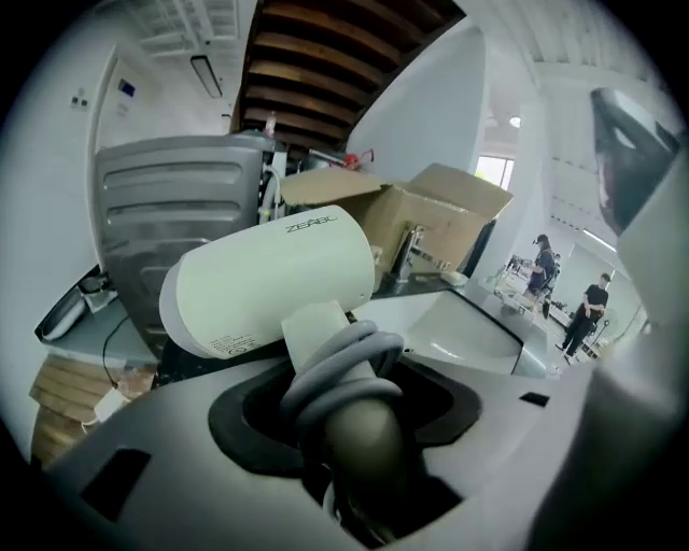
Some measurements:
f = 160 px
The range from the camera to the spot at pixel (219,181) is 29.3 centimeters.
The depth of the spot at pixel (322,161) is 107.2 centimeters.
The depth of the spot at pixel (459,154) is 72.9 centimeters.
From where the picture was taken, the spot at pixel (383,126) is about 120.6 centimeters away.
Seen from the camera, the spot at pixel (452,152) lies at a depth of 76.0 centimeters.
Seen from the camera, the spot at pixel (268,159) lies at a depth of 34.8 centimeters.
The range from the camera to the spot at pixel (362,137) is 150.1 centimeters.
